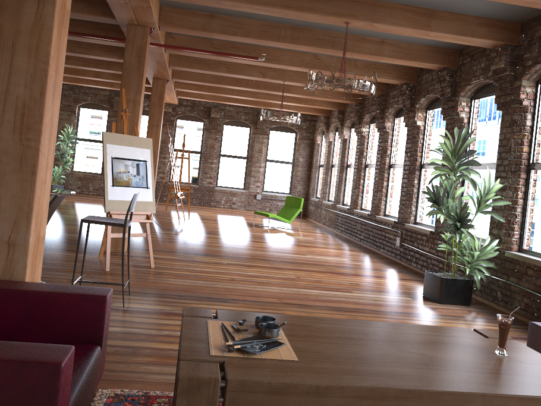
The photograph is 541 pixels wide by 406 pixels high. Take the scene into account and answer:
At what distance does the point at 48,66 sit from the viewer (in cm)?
270

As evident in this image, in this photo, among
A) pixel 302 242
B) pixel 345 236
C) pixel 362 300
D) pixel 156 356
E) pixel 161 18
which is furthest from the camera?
pixel 345 236

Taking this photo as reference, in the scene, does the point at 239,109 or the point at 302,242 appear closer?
the point at 302,242

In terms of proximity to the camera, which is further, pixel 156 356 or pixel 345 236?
pixel 345 236

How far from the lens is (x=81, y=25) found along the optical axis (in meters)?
8.23

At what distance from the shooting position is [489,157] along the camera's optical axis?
278 inches

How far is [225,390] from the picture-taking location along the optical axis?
6.22 feet

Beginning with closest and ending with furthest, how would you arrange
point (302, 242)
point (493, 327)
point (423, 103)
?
1. point (493, 327)
2. point (423, 103)
3. point (302, 242)

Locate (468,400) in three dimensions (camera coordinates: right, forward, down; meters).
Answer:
(0.74, 2.02, 0.73)

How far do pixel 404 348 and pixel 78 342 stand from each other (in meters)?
1.56

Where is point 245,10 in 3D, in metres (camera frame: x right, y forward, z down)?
(-0.29, 5.94, -2.22)

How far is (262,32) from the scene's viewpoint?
7.20 metres

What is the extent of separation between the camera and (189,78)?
37.4 feet

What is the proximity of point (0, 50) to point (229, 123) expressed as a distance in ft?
45.8

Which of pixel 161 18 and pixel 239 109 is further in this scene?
pixel 239 109

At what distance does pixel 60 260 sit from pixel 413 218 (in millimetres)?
5740

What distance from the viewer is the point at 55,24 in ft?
8.89

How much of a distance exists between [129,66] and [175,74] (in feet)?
14.7

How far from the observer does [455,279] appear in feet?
20.3

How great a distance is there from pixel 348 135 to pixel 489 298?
295 inches

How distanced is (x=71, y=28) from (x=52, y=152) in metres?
6.14

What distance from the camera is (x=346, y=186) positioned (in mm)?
13338

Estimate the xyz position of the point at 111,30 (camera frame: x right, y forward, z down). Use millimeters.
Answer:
(-2561, 8299, -2774)
